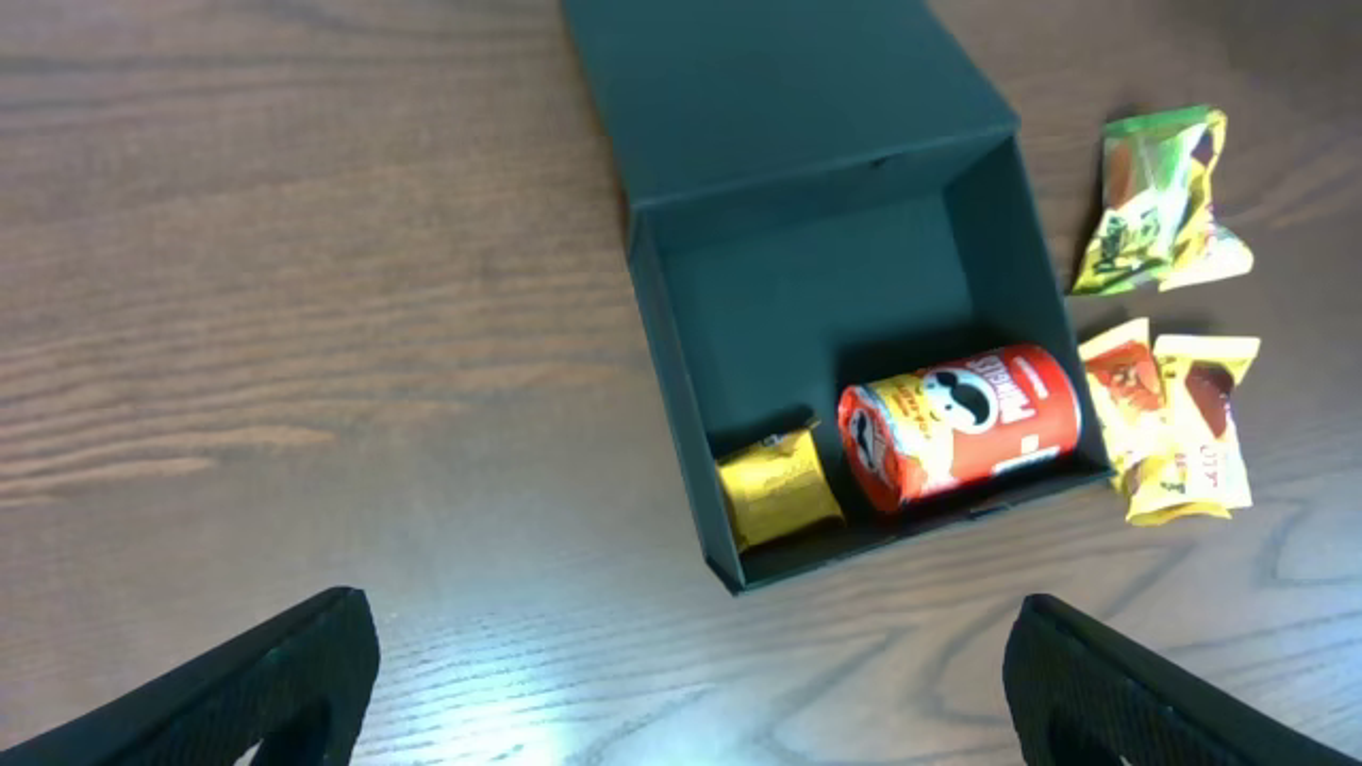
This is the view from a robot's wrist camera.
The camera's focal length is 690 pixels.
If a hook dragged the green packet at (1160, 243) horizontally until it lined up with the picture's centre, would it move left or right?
left
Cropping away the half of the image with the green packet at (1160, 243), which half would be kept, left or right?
left
